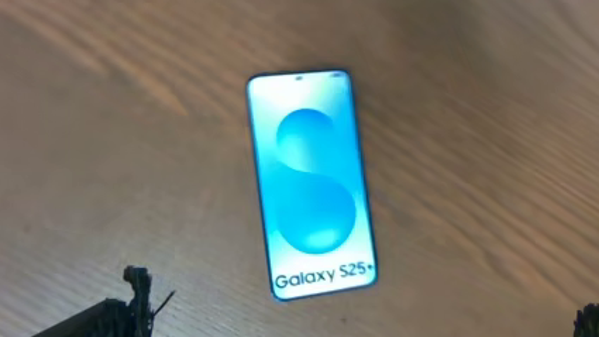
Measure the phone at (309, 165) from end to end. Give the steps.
Physical size ≈ 15.4 cm
Endpoints: (297, 74), (326, 292)
Apparent size = √((326 − 297)² + (292 − 74)²) = 220 px
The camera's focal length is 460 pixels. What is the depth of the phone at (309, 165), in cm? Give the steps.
Depth = focal length × physical size ÷ apparent size = 460 × 15.4 ÷ 220 = 32.2 cm
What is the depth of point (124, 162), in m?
0.302
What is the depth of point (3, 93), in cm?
29.1
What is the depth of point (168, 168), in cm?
30.8
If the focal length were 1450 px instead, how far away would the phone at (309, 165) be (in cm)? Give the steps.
Depth = focal length × physical size ÷ apparent size = 1450 × 15.4 ÷ 220 = 101.5 cm
